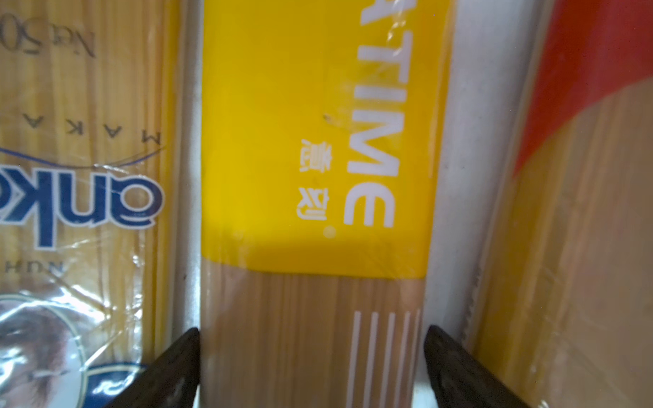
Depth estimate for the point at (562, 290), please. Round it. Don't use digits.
Eight centimetres
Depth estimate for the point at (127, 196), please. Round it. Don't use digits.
Eight centimetres
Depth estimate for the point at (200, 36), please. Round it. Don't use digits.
Nine centimetres
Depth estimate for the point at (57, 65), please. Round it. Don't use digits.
Six centimetres
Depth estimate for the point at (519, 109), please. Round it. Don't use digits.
Nine centimetres
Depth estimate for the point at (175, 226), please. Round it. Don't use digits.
Nine centimetres
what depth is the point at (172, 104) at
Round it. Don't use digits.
Eight centimetres
